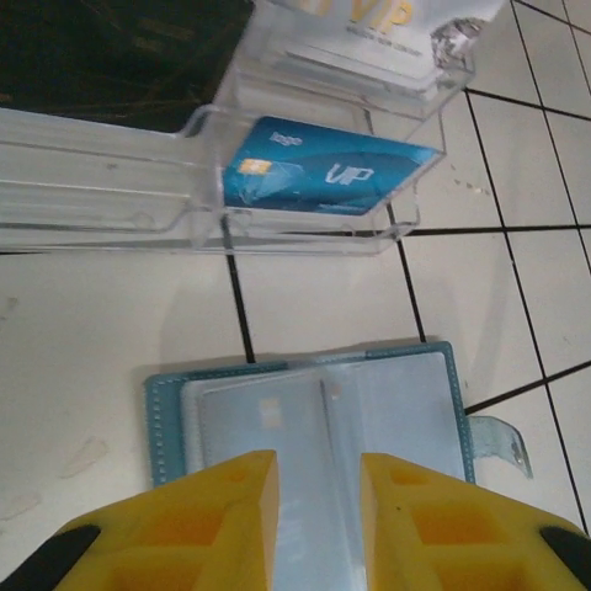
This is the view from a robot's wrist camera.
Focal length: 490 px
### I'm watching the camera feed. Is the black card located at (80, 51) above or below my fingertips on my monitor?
Above.

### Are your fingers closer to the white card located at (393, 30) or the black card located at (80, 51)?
The black card.

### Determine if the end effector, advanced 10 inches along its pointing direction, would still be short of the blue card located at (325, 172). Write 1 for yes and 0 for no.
0

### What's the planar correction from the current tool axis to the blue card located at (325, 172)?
Right 0.2 inches; up 1.2 inches.

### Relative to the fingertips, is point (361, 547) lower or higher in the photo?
Lower.

